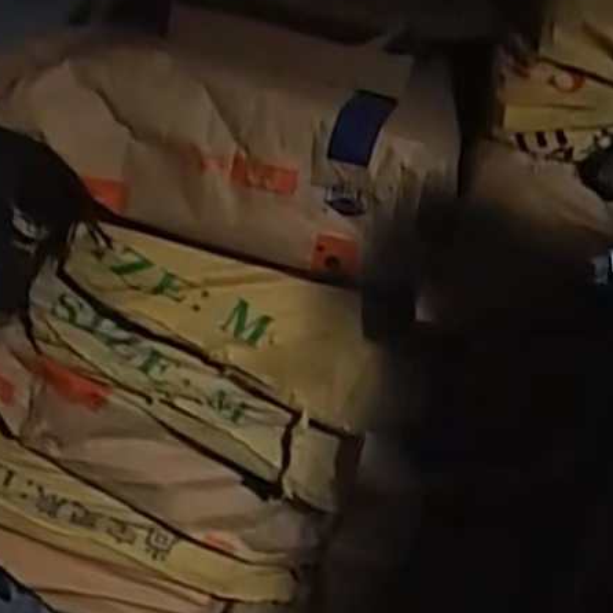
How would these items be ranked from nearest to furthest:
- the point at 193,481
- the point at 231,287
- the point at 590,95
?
1. the point at 590,95
2. the point at 231,287
3. the point at 193,481

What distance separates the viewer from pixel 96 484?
1332mm

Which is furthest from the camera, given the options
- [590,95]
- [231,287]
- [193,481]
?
[193,481]

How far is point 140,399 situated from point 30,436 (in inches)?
7.50

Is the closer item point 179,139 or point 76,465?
point 179,139

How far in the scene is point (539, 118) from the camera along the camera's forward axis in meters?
1.041

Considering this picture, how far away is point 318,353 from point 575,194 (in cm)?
32.4

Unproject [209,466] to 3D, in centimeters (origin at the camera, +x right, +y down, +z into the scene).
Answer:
(-12.8, 21.1, 129.2)

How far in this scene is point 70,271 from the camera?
1.167 meters

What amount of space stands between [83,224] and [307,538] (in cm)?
50.2

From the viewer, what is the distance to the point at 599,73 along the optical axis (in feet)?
3.244

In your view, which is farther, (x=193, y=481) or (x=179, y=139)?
(x=193, y=481)

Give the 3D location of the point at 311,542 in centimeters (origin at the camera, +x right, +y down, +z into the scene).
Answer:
(0.5, 30.7, 129.1)

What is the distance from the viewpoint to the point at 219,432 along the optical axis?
1213 millimetres

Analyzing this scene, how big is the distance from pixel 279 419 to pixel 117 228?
29.5 cm

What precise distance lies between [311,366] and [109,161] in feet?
1.053

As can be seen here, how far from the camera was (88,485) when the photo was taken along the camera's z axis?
4.385 ft

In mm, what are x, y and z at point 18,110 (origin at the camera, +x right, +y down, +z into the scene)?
(-303, -206, 1004)

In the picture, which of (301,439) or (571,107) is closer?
(571,107)

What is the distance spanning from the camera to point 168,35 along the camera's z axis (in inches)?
44.65

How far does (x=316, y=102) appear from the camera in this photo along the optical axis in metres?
0.971

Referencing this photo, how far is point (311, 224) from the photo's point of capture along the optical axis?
1.041 meters

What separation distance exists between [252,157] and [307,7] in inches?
6.31
